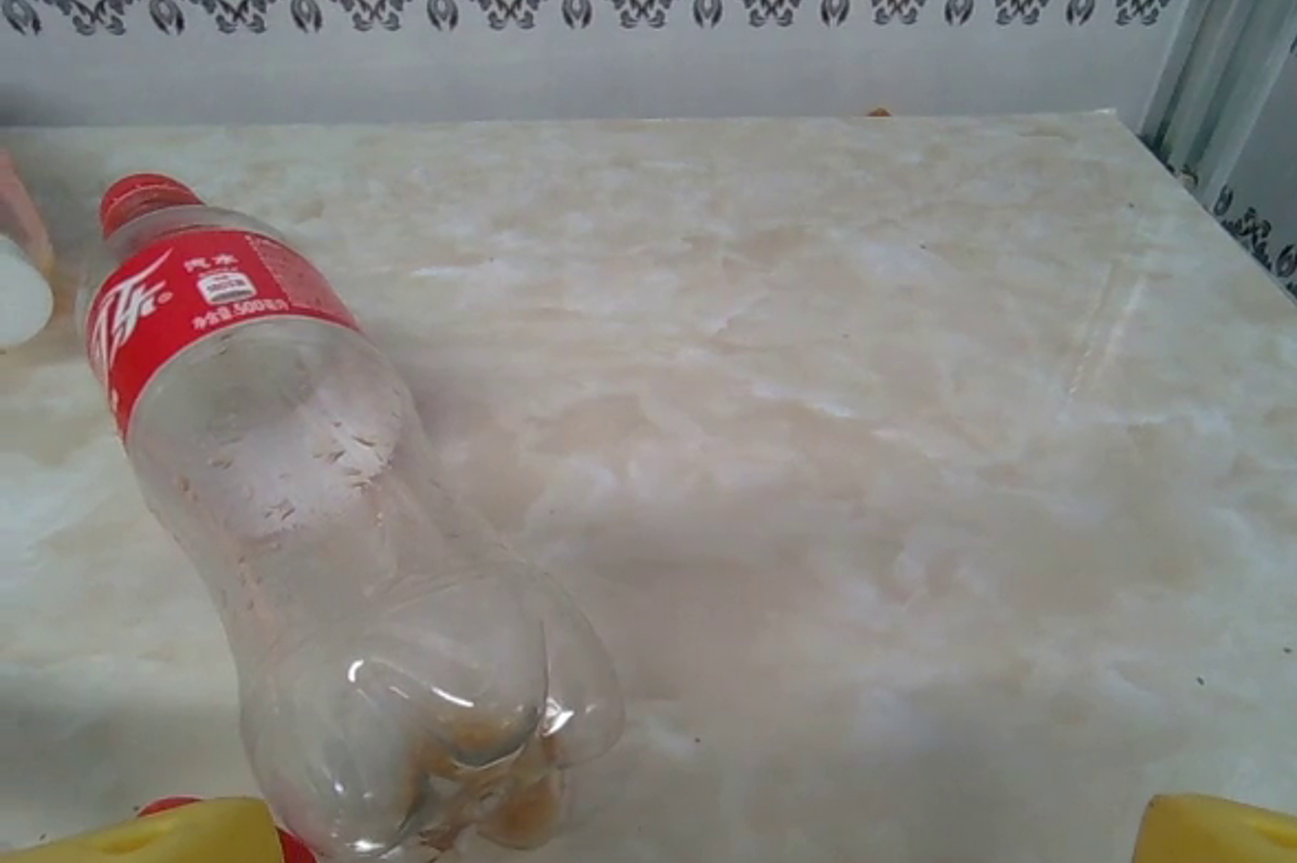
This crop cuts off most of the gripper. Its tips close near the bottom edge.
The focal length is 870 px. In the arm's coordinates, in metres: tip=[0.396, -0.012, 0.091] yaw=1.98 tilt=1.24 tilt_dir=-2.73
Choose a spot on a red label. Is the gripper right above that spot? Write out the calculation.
Red label: at (216, 300)
Where the gripper would land: below the picture
Gap right in the picture: about -0.108 m
Gap up in the picture: about 0.128 m
Picture right, in the arm's axes = (cos(yaw), sin(yaw)) = (cos(1.98), sin(1.98)) = (-0.398, 0.917)
Picture up, in the arm's axes = (-sin(yaw), cos(yaw)) = (-0.917, -0.398)
Move = gap right * picture right + gap up * picture up = -0.108 * (-0.398, 0.917) + 0.128 * (-0.917, -0.398) = (-0.074, -0.150) m
New position = tip + move = (0.396, -0.012) + (-0.074, -0.150) = (0.322, -0.162) m
Length of the move = sqrt((-0.074)^2 + (-0.150)^2) = 0.167 m
Lined up (within 0.02 m)? 0.167 >= 0.02, so no
